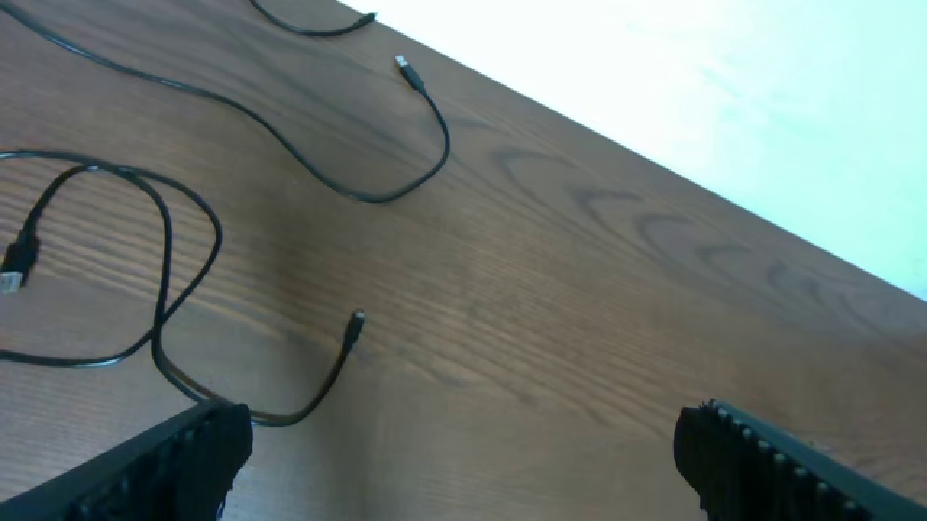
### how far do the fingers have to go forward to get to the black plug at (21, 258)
8.7 inches in the pointing direction.

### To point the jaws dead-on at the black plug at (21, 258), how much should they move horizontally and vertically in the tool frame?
Go 12.2 inches to the left and 2.7 inches down.

